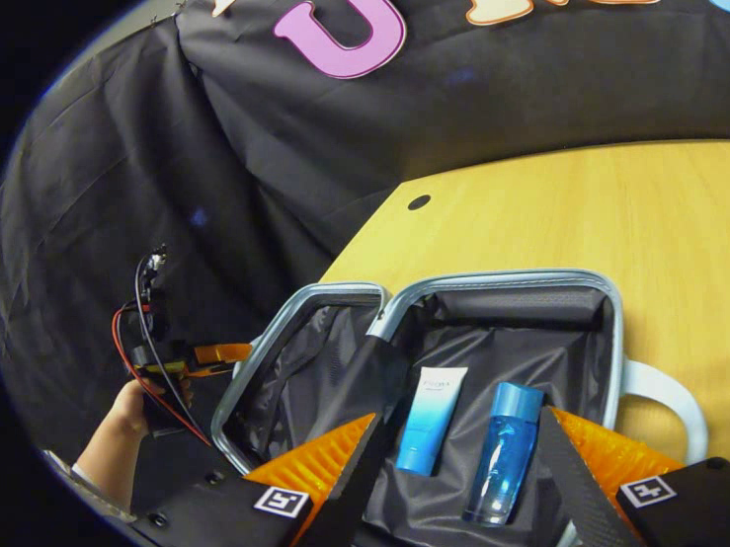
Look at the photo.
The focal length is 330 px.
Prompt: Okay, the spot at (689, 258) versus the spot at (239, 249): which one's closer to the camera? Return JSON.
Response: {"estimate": "spot at (689, 258)"}

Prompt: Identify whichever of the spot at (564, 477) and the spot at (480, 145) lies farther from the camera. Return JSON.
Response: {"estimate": "spot at (480, 145)"}

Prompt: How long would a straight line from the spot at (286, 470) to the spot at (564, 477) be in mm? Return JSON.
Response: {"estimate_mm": 97}

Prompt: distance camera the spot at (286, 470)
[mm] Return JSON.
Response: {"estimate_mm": 92}

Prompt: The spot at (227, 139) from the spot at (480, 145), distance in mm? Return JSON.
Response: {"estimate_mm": 709}

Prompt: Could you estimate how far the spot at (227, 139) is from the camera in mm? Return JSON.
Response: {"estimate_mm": 804}

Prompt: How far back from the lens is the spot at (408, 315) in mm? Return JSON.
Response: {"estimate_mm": 336}

